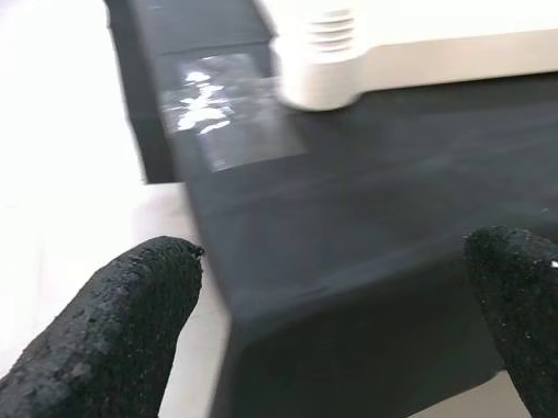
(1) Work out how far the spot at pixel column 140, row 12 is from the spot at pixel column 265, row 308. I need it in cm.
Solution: 35.1
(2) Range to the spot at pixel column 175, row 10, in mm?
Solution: 411
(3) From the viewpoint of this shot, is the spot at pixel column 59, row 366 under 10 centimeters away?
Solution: yes
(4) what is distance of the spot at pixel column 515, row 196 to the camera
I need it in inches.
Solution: 8.2
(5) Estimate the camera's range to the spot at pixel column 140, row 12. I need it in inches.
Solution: 16.3
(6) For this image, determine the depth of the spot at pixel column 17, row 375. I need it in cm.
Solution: 5.7
